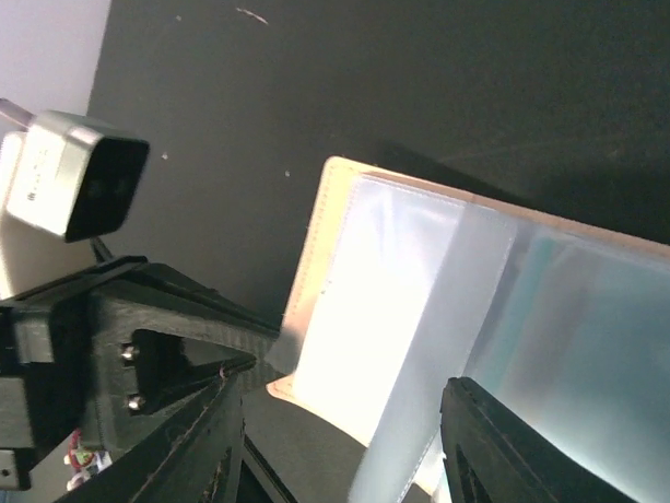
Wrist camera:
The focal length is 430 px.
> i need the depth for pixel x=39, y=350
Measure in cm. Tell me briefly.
13.9 centimeters or so.
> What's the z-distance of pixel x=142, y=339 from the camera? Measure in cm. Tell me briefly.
The depth is 16.6 centimeters.
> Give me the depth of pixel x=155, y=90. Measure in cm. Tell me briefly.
I'd say 36.0 centimeters.
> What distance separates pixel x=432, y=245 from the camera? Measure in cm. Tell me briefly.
The depth is 14.1 centimeters.
